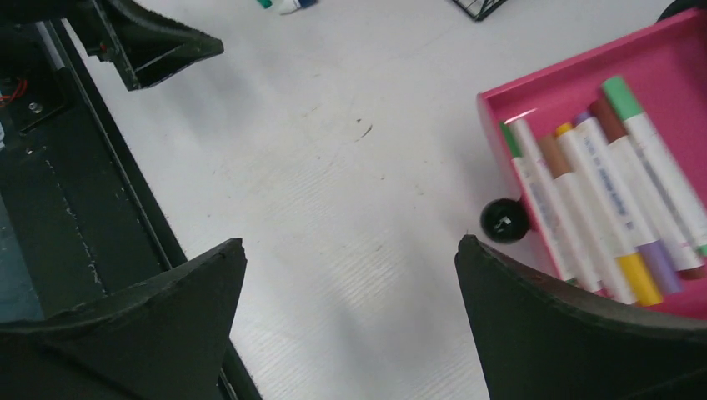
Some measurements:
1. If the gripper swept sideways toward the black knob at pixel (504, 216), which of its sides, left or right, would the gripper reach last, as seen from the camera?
right
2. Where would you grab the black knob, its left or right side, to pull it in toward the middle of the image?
left
